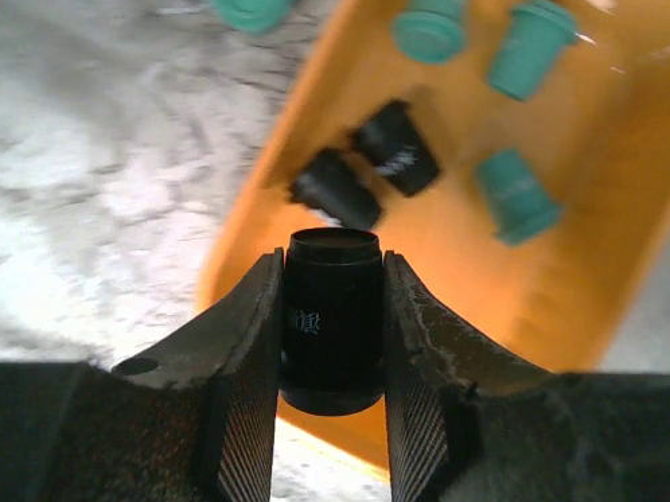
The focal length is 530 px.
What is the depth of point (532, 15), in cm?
24.5
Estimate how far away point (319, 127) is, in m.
0.27
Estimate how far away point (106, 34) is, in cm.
27.1
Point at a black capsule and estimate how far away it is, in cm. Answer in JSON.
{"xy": [331, 318], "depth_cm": 12.5}
